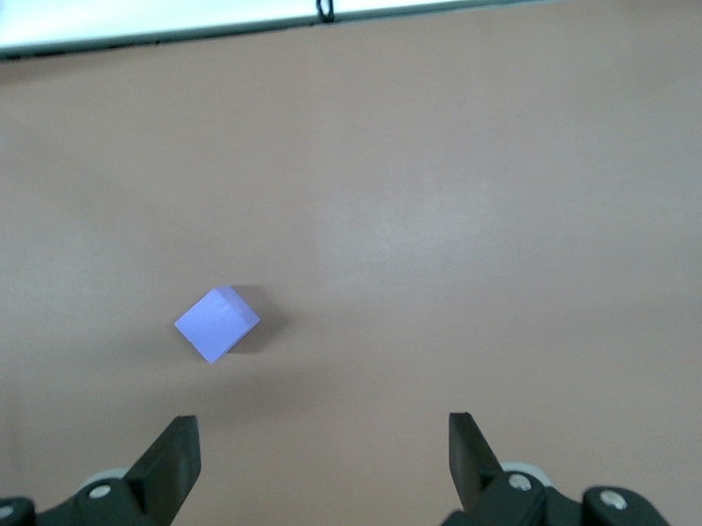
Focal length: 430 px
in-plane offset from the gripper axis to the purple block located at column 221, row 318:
left 13 cm, then down 3 cm
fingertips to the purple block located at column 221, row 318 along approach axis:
29 cm
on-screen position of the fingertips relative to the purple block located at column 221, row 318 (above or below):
below
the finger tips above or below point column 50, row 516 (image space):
above
